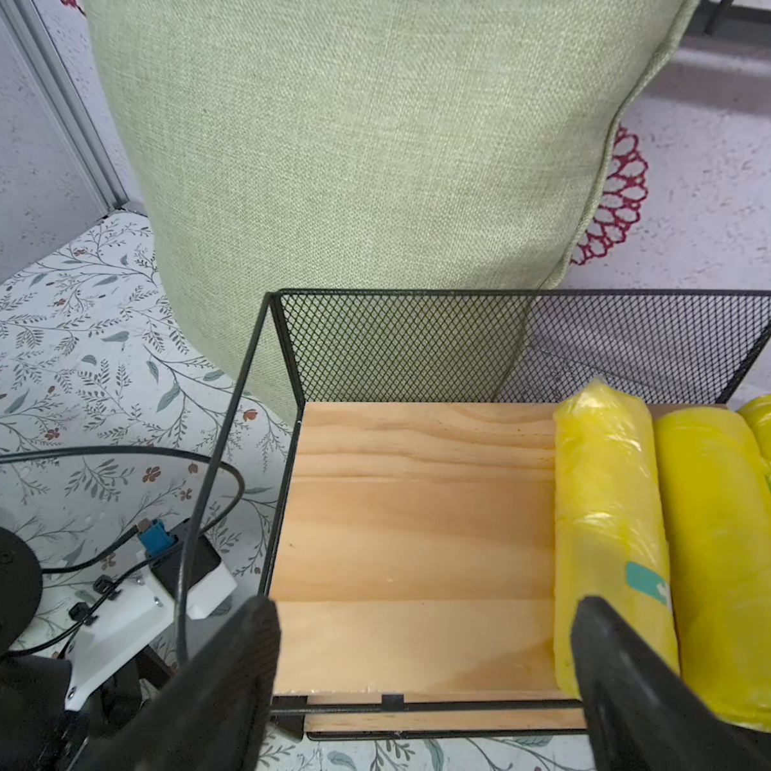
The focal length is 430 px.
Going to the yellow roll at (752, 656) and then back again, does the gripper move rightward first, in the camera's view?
yes
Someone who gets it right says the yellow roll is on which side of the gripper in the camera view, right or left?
right
